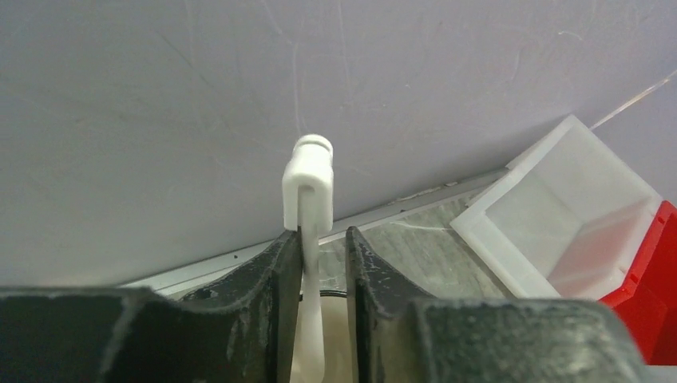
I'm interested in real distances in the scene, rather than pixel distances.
Find the distance between point (65, 211) and point (352, 77).
About 14.6 centimeters.

Which object has the greater depth, point (192, 215) or point (31, 88)?
Point (192, 215).

For the log: distance between point (31, 88) and point (326, 189)?
About 9.4 centimeters.

Quick one: point (50, 314) or point (65, 211), which is farther out from the camera?
Point (65, 211).

